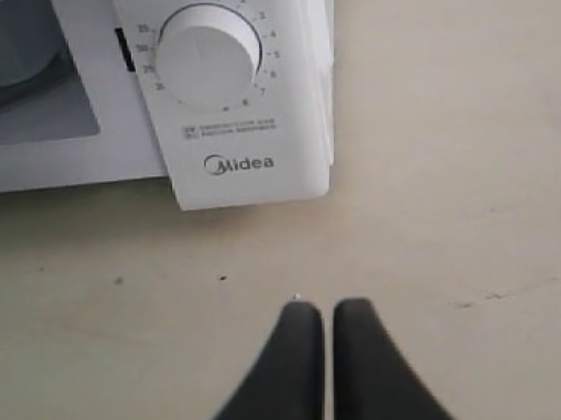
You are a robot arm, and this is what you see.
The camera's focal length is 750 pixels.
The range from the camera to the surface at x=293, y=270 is 39 centimeters.
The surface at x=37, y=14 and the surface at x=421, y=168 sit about 23 centimeters from each other.
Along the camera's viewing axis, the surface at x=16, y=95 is 44 centimeters out.
